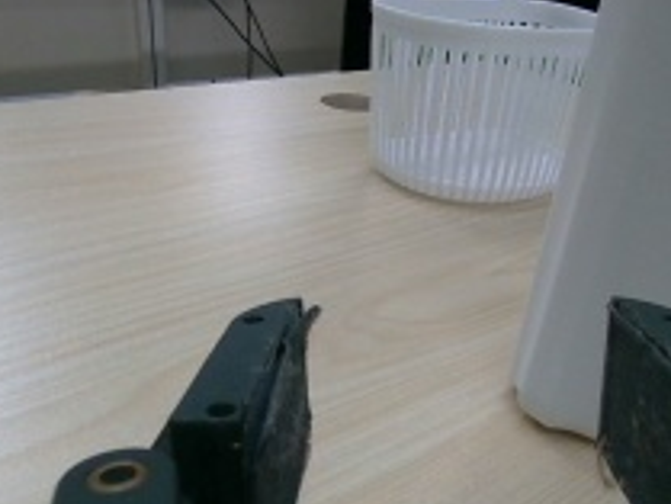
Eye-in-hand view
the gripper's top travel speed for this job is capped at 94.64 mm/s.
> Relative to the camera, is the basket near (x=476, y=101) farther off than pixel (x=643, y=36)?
Yep
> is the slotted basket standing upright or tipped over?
the basket is standing upright.
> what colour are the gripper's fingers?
the gripper's fingers are a dark, blackish colour.
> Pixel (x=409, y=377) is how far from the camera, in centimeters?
24.4 centimetres
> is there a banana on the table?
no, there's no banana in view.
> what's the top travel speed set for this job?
94.64 mm/s
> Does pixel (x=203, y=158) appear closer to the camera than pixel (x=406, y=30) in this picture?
Nope
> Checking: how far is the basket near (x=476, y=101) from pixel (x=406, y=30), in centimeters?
5.0 centimetres
